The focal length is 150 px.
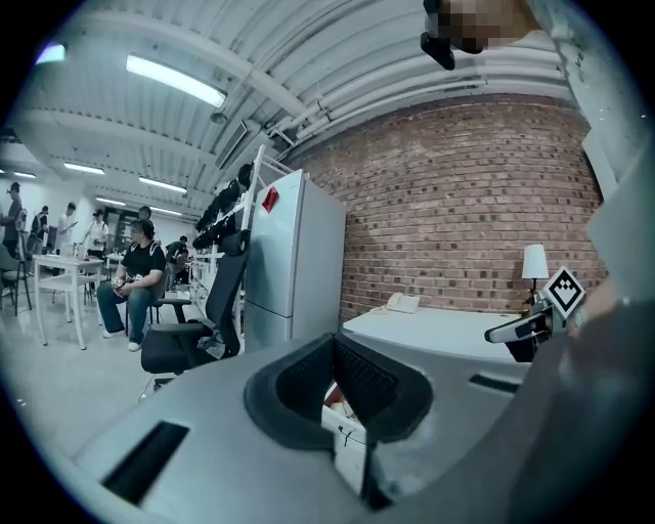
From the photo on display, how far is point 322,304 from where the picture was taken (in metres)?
1.008

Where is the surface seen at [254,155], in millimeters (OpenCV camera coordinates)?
(-1093, -1537, 1875)

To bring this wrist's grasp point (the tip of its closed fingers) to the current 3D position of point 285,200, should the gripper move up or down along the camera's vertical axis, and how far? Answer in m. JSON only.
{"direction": "up", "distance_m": 0.408}

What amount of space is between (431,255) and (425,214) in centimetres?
28.3

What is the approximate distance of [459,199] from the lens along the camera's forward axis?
2.609 ft

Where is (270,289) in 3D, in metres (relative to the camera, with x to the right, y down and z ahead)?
(-0.335, 0.168, 0.847)

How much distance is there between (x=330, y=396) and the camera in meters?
0.415

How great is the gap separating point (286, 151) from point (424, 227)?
192.6 centimetres

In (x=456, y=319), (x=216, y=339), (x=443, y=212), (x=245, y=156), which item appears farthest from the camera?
(x=245, y=156)

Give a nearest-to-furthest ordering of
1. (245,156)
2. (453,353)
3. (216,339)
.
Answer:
1. (453,353)
2. (216,339)
3. (245,156)

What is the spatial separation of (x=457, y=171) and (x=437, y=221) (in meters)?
0.408

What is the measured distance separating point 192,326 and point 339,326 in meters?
1.021

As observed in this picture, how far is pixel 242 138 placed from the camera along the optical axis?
1573 millimetres

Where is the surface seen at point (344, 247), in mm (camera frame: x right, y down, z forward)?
(129, -108, 1296)

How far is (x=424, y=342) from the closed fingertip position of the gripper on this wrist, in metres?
0.463

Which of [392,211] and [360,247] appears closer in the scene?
[392,211]

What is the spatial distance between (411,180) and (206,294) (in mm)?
2595

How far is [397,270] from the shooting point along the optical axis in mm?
1015

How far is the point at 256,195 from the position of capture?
117.0cm

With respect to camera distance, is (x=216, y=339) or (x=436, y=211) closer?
(x=216, y=339)

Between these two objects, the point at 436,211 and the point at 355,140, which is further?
the point at 355,140

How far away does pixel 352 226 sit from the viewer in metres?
1.265

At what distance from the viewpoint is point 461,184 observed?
783mm

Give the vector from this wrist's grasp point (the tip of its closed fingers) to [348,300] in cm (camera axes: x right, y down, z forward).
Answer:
(14.8, 27.4, 110.7)

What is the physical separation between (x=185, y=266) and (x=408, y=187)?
5061mm

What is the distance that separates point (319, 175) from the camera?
1566 millimetres

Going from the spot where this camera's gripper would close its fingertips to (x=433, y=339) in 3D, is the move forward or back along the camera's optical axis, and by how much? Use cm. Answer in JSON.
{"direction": "forward", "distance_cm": 31.6}
